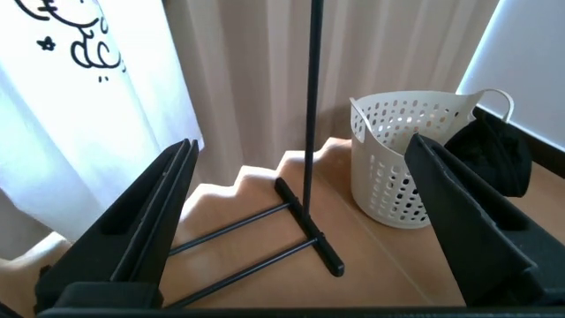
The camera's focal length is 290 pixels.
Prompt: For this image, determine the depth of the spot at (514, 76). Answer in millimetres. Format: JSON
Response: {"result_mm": 1156}

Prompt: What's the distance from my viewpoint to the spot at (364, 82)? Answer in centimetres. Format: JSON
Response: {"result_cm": 105.6}

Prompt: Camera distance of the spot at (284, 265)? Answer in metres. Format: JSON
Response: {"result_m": 0.864}

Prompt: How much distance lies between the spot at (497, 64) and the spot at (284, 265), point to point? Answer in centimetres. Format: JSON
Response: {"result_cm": 119.2}

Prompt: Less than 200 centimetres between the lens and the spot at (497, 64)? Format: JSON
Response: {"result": true}

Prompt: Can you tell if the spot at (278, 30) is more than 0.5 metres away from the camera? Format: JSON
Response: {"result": true}

